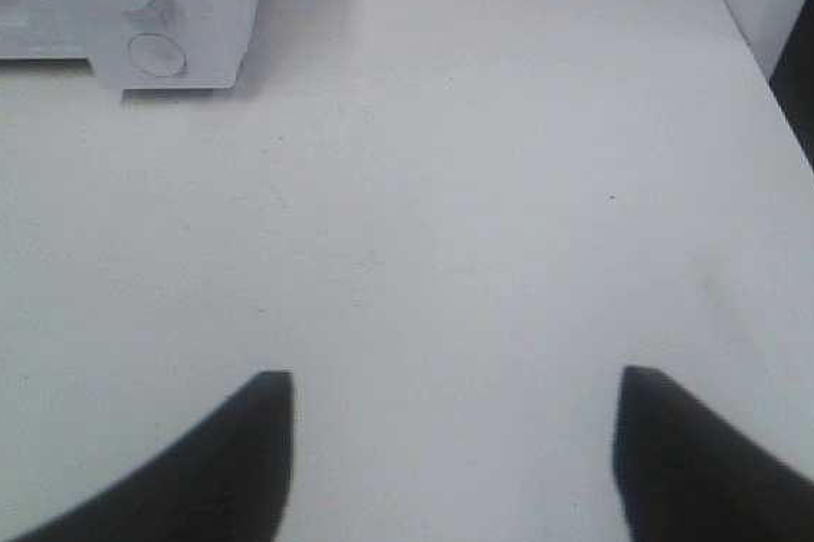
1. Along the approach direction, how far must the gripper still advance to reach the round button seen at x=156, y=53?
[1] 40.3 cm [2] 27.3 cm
1
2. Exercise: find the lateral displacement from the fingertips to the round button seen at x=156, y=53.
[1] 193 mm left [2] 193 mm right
1
